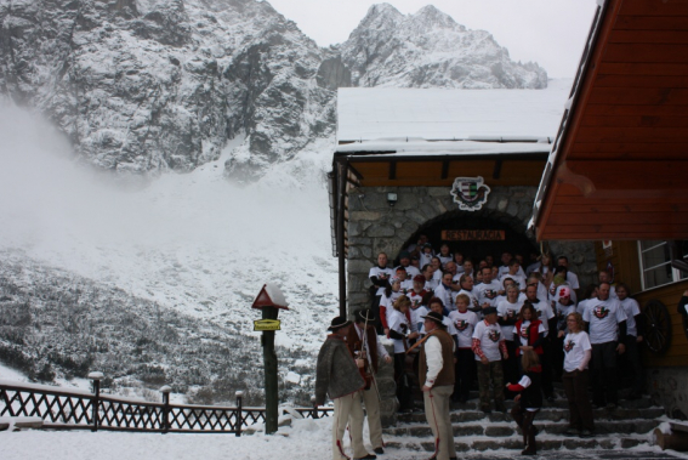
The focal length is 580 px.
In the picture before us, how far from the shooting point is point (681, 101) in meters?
3.53

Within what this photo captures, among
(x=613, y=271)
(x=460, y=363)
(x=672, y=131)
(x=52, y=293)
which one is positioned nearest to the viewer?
(x=672, y=131)

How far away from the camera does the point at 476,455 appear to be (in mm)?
5316

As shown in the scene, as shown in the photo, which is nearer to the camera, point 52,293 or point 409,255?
point 409,255

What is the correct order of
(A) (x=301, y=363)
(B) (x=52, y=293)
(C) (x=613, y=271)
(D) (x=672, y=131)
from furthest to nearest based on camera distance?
(B) (x=52, y=293) → (A) (x=301, y=363) → (C) (x=613, y=271) → (D) (x=672, y=131)

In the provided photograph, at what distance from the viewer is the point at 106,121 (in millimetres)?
73399

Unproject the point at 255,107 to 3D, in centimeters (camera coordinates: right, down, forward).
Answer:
(-1207, -1669, 7949)

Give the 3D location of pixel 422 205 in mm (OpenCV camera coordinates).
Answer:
(1187, -365, 8840)

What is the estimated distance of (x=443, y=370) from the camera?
5126mm

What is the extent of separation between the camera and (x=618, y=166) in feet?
13.1

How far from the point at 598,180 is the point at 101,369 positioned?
24.3m

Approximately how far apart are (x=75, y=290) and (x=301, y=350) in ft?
51.6

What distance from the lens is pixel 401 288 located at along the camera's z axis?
7555mm

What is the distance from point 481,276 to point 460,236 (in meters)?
1.78

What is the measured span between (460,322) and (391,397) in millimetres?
1192

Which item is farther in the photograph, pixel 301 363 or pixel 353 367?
pixel 301 363

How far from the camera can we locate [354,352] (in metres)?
5.79

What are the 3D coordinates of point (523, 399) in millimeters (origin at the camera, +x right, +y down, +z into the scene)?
(1630, 1543, 5328)

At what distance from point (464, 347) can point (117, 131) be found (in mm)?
73575

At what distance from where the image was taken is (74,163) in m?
68.6

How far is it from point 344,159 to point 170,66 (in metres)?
78.1

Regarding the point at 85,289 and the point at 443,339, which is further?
the point at 85,289

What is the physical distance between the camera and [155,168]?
69383mm
